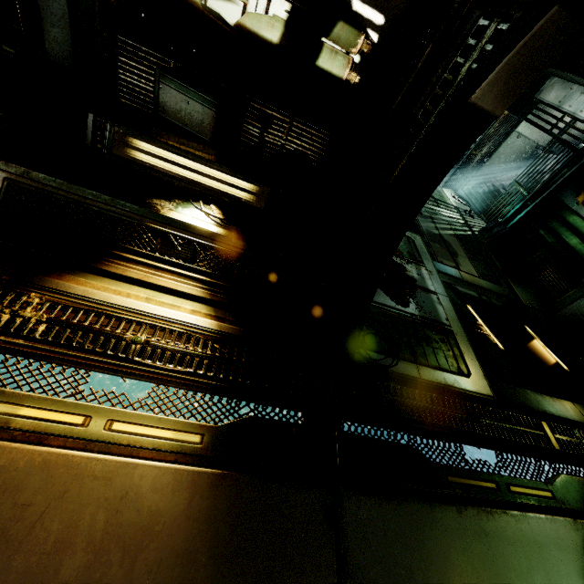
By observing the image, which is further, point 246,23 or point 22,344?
point 246,23

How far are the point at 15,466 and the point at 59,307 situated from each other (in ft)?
3.75

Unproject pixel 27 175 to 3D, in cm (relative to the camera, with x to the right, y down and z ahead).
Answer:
(-237, -104, 262)

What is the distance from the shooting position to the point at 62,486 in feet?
5.64

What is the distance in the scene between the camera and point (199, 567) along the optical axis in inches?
67.7

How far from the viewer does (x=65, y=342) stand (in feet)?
7.23

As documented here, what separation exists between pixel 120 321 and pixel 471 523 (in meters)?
3.47

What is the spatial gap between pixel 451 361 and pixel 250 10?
4.87m

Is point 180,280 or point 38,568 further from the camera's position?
point 180,280

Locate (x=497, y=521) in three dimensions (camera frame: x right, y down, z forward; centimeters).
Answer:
(185, 207, 263)

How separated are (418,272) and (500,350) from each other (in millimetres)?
1856

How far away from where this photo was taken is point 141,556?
166cm

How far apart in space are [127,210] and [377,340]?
10.1 ft

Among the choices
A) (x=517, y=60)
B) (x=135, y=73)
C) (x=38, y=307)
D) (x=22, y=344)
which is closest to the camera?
(x=517, y=60)

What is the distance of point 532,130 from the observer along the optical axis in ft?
36.4

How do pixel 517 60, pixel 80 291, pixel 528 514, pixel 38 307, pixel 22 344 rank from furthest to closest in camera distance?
pixel 528 514 > pixel 80 291 > pixel 38 307 > pixel 22 344 > pixel 517 60

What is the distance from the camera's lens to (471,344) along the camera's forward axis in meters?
4.27

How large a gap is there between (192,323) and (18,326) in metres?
1.23

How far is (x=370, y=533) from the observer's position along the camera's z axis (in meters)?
2.18

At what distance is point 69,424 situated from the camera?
1.88m

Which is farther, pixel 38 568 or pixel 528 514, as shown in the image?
pixel 528 514

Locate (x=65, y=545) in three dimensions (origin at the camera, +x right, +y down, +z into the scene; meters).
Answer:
(-1.23, 1.37, 1.58)

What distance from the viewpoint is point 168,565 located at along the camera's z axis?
1.68 metres
